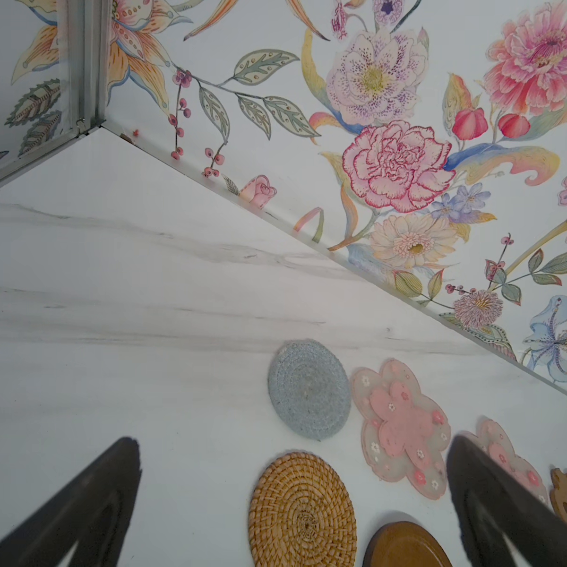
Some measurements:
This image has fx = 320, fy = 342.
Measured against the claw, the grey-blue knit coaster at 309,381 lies right.
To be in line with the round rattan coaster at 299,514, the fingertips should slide 0.8 centimeters to the right.
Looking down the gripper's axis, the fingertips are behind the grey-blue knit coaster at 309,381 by 21.8 centimeters.
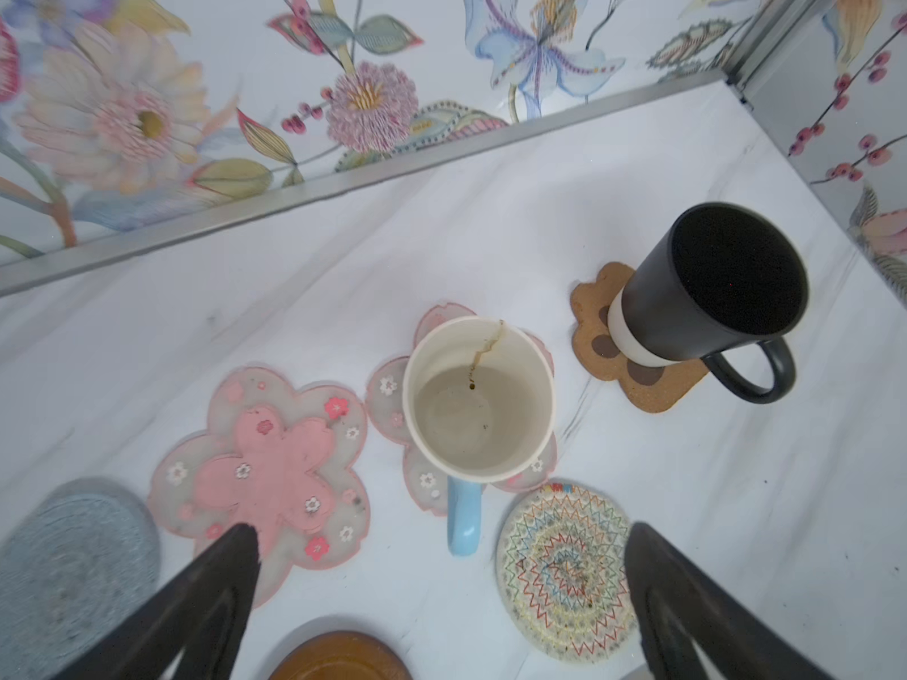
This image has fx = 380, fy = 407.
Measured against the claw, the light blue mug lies right.
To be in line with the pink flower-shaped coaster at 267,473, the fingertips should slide 12.5 centimeters to the left.
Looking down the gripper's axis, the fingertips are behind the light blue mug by 18.5 centimeters.
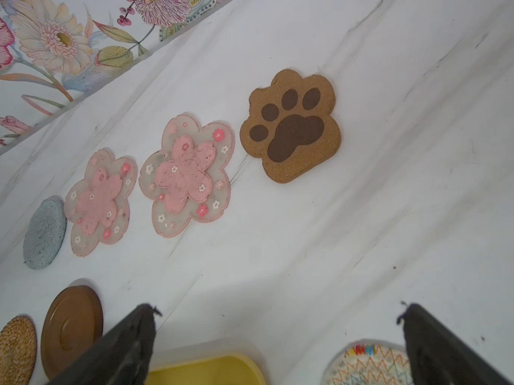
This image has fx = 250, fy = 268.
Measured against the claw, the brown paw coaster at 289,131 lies right.
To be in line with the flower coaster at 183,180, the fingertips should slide 11.5 centimeters to the left.
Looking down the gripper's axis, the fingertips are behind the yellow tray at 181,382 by 8.1 centimeters.
